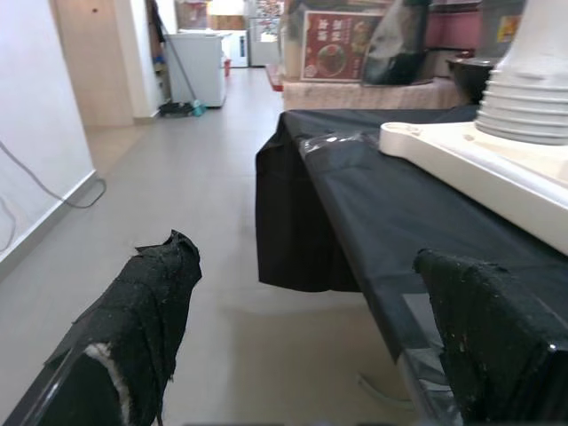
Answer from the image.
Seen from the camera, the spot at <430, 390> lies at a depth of 18 cm.
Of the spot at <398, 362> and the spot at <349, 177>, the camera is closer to the spot at <398, 362>.
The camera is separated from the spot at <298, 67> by 105 cm.
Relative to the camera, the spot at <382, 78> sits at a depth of 103 cm.
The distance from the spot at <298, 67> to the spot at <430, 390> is 101 cm.
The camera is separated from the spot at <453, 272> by 9 cm.
